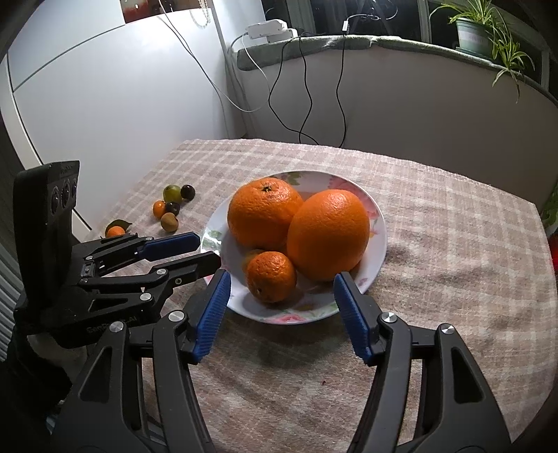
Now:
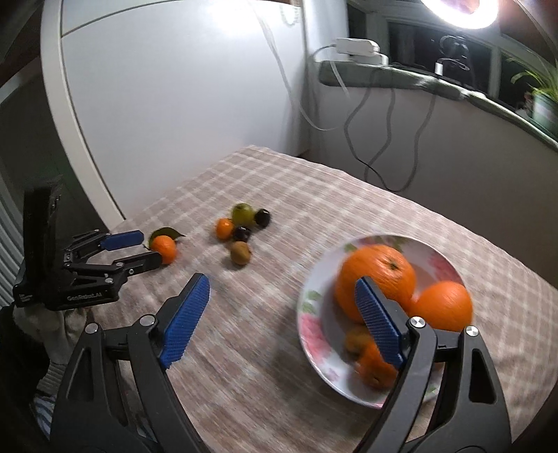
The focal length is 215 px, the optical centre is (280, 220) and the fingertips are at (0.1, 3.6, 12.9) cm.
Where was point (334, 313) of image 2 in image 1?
[235, 245]
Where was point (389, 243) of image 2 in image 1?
[283, 179]
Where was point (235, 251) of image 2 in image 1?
[164, 221]
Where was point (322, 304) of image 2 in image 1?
[223, 240]
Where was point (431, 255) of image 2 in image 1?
[330, 181]
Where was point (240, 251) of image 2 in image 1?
[167, 220]
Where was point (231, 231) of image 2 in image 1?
[164, 209]
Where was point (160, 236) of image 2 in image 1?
[113, 227]
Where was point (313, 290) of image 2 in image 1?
[214, 230]
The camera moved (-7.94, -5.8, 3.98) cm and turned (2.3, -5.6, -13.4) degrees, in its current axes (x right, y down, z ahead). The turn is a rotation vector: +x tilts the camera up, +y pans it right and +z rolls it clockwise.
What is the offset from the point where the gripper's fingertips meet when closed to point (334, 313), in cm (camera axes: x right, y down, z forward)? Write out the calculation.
In image 1: (235, 245)
Lens distortion: too large to triangulate
Depth by eye ≈ 18.0 cm
Right of the camera ≈ 5.0 cm
Down from the camera ≈ 8.6 cm
From the fingertips = (right, down, depth) − fingertips = (5.0, 8.6, 18.0) − (0.1, 3.6, 12.9) = (4.9, 5.0, 5.1) cm
Is that point where the fingertips would close? no
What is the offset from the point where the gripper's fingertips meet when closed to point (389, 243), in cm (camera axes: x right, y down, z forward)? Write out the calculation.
In image 1: (283, 179)
Lens distortion: too large to triangulate
Depth by eye ≈ 21.2 cm
Right of the camera ≈ 11.9 cm
Down from the camera ≈ 2.5 cm
From the fingertips = (right, down, depth) − fingertips = (11.9, 2.5, 21.2) − (0.1, 3.6, 12.9) = (11.8, -1.1, 8.3) cm
Is that point where the fingertips would close? no
